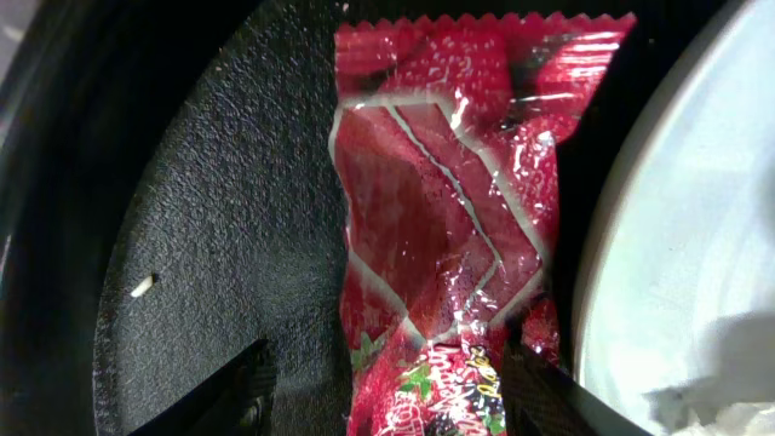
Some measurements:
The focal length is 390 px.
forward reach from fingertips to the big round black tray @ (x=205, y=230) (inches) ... 0.3
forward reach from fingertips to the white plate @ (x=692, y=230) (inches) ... 0.2
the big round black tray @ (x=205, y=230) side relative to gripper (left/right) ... left
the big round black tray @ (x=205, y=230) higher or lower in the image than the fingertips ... higher
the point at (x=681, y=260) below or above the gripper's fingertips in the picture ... above
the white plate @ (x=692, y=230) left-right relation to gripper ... right
